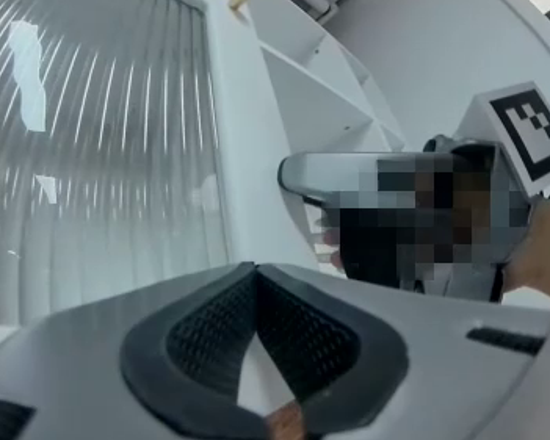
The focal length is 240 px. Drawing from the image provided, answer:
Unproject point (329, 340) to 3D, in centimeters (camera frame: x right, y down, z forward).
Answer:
(1.8, 3.9, 7.6)

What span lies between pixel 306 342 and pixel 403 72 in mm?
1339

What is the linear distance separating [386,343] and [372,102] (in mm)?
910

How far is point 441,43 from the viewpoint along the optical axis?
2.658 feet

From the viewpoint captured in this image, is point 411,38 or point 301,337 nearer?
point 301,337

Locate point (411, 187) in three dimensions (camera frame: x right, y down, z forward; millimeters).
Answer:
(73, -14, 118)

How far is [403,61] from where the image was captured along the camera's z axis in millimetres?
957

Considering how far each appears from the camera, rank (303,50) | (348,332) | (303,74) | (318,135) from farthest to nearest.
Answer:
(303,50), (318,135), (303,74), (348,332)

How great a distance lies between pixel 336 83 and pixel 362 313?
63.9 cm

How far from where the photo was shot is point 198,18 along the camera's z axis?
0.154 metres

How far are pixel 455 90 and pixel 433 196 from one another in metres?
1.151

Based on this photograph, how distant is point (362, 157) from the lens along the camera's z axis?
0.405 feet

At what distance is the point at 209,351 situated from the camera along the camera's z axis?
0.084 m

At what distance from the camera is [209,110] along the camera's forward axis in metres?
0.148

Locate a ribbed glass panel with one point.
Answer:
(38,130)

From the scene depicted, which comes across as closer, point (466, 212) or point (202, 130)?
point (466, 212)

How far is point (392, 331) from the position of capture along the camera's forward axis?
0.064 meters

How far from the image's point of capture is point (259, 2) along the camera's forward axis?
0.405 m
